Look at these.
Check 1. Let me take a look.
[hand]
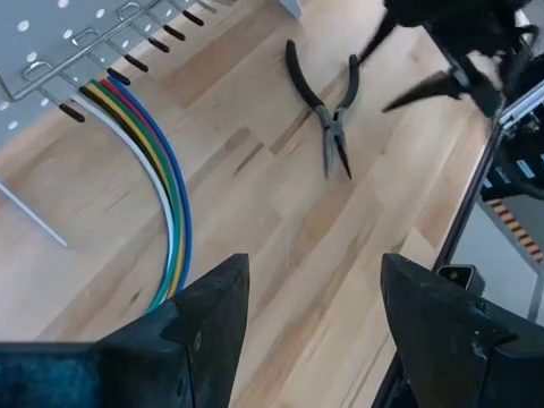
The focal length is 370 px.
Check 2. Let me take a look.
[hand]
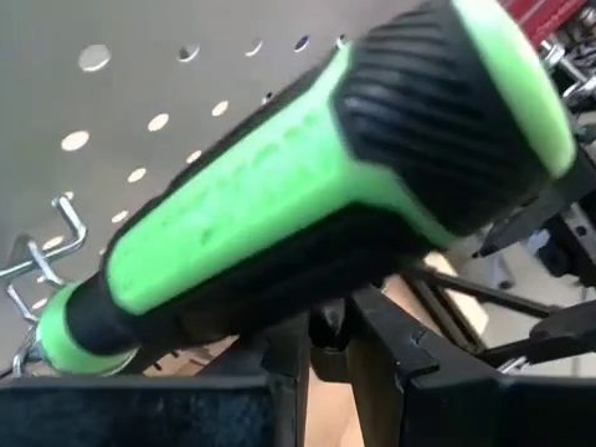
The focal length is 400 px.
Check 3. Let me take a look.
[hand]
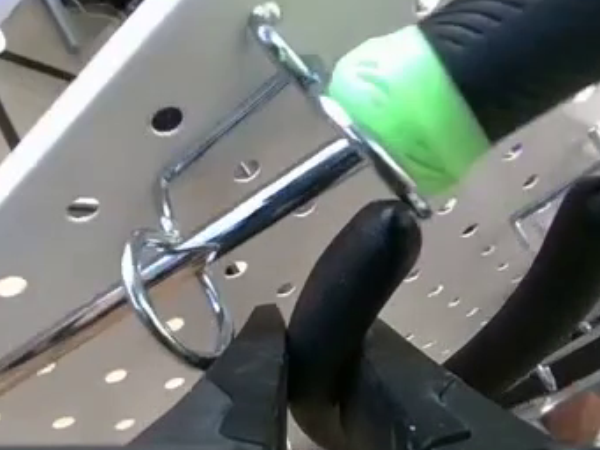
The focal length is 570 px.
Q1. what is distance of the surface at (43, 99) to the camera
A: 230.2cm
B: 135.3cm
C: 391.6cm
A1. A

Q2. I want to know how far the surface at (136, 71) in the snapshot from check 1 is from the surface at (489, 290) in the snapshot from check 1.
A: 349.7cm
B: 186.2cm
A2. B

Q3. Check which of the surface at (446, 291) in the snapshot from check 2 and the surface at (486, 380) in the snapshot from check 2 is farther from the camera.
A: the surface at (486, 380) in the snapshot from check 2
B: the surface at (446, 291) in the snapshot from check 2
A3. B

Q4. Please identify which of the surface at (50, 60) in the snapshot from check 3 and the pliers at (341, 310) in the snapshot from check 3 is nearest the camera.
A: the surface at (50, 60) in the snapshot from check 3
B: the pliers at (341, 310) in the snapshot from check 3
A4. B

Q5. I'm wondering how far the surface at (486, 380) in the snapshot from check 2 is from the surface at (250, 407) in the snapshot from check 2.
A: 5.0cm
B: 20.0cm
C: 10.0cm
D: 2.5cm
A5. D

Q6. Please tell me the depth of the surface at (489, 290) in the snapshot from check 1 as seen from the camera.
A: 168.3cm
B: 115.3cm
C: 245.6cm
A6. A

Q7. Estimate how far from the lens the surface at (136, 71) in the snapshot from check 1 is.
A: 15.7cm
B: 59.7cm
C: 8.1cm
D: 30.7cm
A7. D

